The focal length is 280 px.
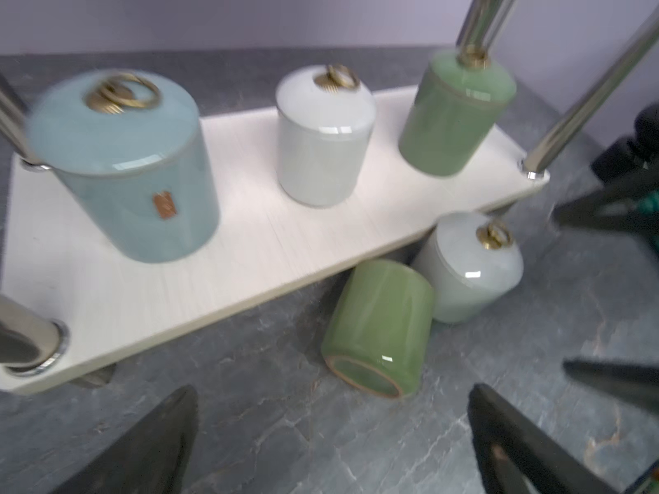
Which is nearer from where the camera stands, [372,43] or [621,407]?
[621,407]

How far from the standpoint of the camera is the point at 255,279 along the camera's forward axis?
203 mm

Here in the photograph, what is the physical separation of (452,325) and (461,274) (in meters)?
0.085

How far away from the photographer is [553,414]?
0.820 feet

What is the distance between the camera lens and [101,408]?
20.0 centimetres

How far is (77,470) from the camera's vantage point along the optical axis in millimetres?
181

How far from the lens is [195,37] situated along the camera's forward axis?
0.488 m

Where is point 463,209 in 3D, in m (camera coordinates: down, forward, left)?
(-0.035, 0.277, -0.133)

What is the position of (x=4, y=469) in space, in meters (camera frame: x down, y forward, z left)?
(0.133, 0.176, 0.208)

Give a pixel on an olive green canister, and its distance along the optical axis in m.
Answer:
(453, 116), 0.243 m

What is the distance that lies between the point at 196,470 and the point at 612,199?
0.295m

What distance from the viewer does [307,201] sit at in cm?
23.8

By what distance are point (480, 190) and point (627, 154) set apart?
33.5 centimetres

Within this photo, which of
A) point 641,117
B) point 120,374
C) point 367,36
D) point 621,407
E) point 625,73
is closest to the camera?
point 120,374

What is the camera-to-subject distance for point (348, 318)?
0.180 m

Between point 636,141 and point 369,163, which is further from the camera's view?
point 636,141

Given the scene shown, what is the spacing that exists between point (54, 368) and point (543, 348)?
1.291 feet

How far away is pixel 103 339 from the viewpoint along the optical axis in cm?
16.7
